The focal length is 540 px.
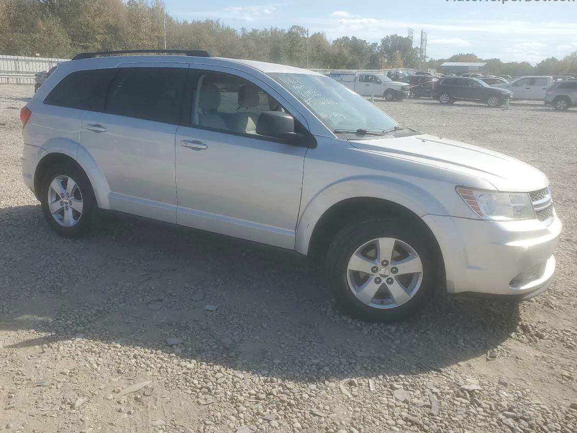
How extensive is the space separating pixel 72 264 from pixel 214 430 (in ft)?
9.00

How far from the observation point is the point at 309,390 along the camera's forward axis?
3.20m

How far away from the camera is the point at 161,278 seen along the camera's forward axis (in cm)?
474

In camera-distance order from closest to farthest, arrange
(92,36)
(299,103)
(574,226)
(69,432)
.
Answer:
(69,432), (299,103), (574,226), (92,36)

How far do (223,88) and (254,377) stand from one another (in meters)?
2.53

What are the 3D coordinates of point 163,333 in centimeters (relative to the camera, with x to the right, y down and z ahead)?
(-89, 83, 380)

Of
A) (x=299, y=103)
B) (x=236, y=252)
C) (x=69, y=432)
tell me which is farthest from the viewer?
(x=236, y=252)

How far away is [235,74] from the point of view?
4577mm

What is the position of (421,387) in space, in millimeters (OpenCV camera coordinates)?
(802, 1036, 3272)

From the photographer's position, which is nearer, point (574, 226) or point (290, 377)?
point (290, 377)

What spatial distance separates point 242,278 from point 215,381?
1614 mm

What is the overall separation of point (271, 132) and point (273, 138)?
0.24 meters

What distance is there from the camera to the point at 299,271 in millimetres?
5019

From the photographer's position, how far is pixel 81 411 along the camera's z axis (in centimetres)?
292

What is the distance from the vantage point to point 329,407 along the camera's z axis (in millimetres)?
3045

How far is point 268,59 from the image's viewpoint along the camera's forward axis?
193 feet

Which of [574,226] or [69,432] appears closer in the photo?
[69,432]

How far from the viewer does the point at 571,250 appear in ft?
19.0

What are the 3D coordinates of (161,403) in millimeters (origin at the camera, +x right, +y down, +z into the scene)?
(-718, 1050, 3031)

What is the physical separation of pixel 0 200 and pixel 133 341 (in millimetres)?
4418

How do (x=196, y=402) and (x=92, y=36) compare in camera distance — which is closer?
(x=196, y=402)

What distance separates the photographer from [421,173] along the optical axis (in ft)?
12.2

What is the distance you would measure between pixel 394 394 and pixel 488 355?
2.87 feet
